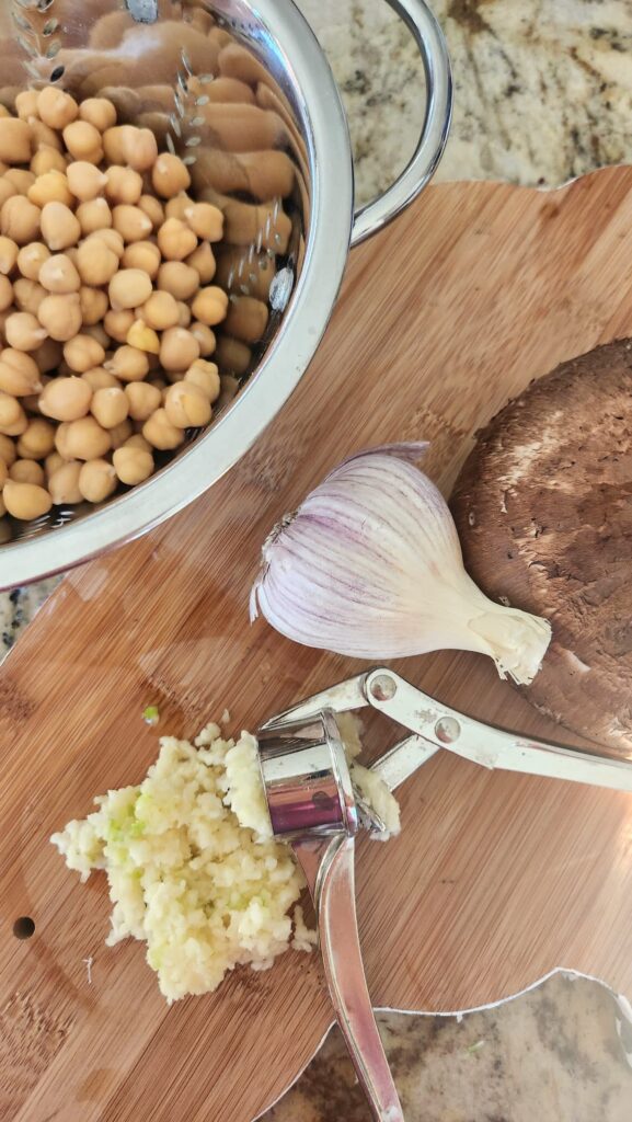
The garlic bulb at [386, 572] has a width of 5.1 cm.
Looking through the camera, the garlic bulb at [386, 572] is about 25.4 cm away.
